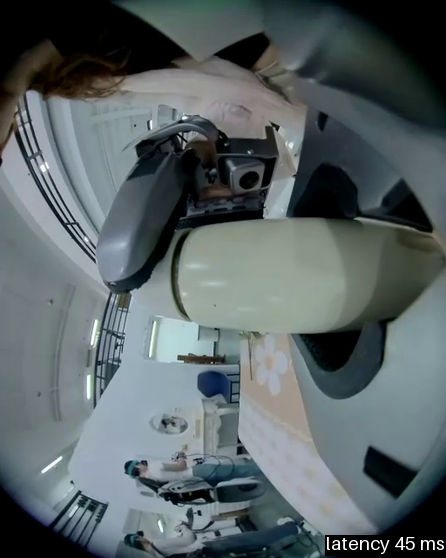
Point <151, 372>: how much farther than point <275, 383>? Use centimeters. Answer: 145 centimetres
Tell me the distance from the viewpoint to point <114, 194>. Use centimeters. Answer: 160 centimetres
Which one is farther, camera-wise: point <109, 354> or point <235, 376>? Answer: point <109, 354>
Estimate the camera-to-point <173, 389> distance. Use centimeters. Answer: 166 centimetres
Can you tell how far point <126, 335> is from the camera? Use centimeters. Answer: 305 centimetres
